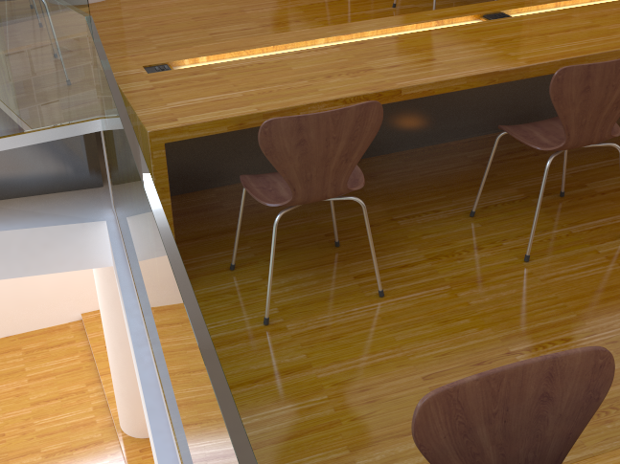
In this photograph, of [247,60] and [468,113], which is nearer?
[247,60]

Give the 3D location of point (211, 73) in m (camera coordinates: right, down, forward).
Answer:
(-0.35, -0.56, 3.02)

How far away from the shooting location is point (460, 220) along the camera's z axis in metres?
3.30

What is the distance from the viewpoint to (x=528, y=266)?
3.01 meters

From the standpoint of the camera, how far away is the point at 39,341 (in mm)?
7631

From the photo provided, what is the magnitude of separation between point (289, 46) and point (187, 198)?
744 millimetres

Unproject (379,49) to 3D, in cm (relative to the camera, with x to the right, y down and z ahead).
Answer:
(26, -68, 320)

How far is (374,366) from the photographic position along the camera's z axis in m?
2.53

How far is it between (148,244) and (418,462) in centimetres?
89

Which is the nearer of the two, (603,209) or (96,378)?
(603,209)

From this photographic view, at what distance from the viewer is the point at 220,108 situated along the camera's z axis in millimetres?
2725

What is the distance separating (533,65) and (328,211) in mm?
928

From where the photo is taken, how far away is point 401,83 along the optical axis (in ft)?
9.45

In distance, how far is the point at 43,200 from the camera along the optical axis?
3538mm

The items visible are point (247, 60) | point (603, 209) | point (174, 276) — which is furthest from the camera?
point (603, 209)

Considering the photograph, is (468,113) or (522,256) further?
(468,113)

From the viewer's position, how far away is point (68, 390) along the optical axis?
702cm

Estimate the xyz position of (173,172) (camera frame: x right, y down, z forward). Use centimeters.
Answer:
(-56, -24, 348)

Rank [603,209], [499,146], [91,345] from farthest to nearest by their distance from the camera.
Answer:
[91,345]
[499,146]
[603,209]

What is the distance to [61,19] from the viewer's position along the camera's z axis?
3.06m

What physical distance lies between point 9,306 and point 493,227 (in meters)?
5.55

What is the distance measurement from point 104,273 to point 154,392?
10.3ft

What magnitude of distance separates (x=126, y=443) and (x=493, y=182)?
13.0 ft
